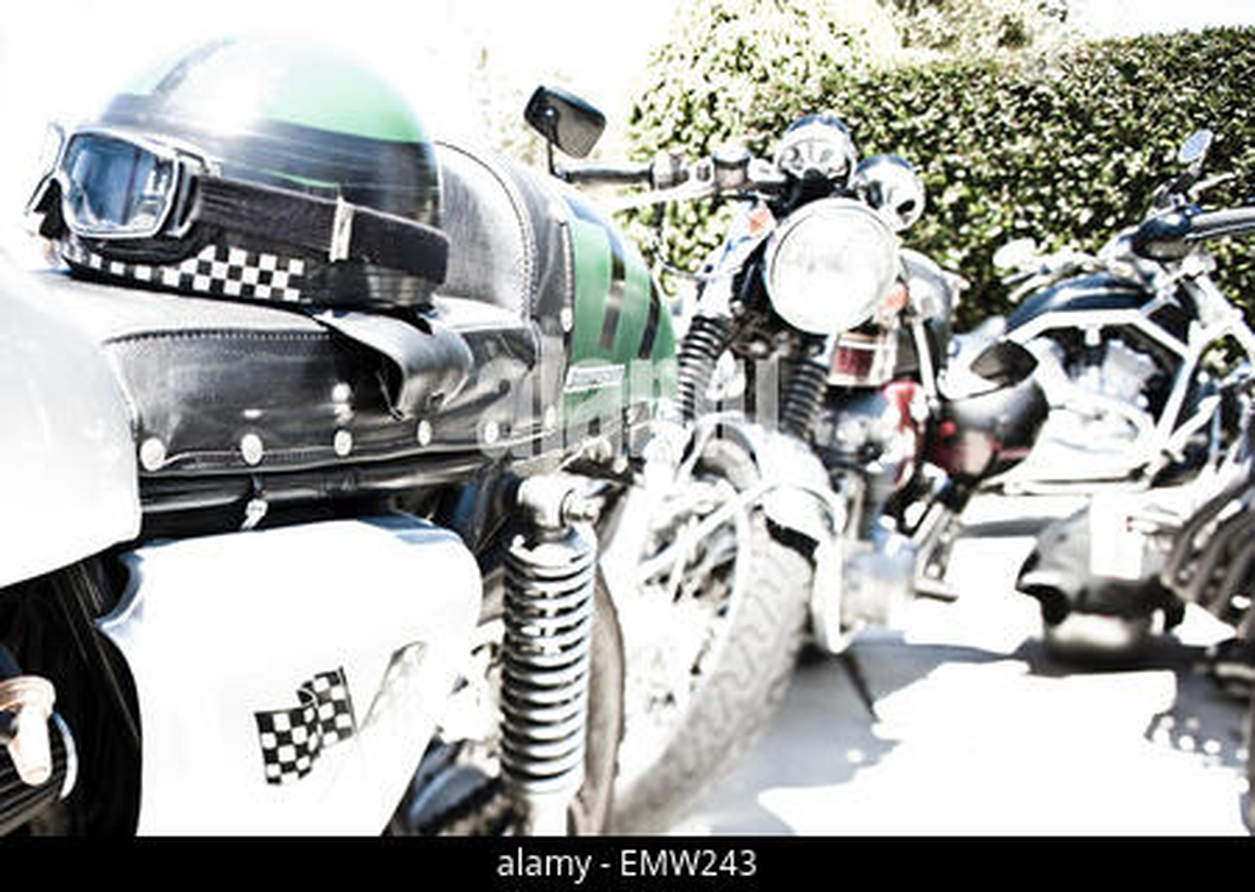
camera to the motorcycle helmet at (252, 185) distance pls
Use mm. Its depth is about 888 millimeters.
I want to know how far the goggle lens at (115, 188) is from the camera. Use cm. The depth is 90.0 centimeters.
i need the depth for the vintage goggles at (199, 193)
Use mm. The vintage goggles at (199, 193) sits about 875 millimeters away.
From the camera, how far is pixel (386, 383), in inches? The camera is 37.0 inches from pixel (386, 383).
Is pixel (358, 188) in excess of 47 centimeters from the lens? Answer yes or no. Yes
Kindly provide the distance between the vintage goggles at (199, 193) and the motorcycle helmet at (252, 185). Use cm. About 3.4 centimeters.
